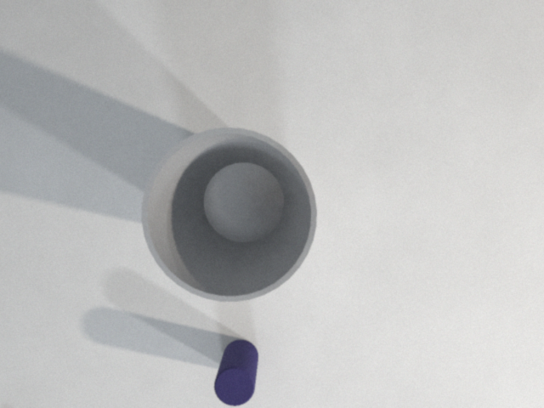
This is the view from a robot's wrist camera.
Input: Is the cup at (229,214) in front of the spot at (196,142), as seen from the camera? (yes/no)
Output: No
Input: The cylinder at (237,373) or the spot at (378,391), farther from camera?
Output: The spot at (378,391)
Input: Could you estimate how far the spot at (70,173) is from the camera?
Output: Around 0.356 m
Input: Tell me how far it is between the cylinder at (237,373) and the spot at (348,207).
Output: Around 0.136 m
